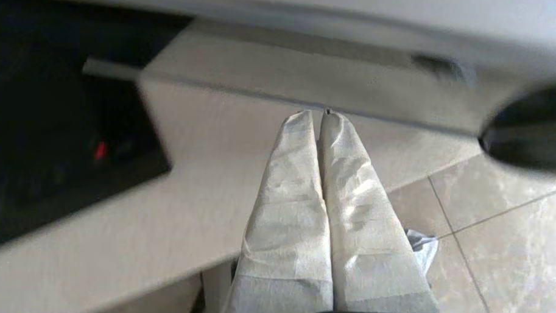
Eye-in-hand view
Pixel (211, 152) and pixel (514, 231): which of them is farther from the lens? pixel (514, 231)
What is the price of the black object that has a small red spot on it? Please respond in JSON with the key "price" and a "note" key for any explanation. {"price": null, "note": "The price cannot be determined from the photo."}
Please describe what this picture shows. The picture shows two pale, tape-wrapped gripper fingers in front of blurry light-coloured surfaces, with a black object bearing a small red spot on the left and a tiled floor on the right.
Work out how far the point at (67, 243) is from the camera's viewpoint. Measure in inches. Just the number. 16.0
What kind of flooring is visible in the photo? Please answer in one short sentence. The floor is covered with beige tiles.
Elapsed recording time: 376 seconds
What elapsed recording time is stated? 376 seconds
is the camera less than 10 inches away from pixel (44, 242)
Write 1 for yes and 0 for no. 0
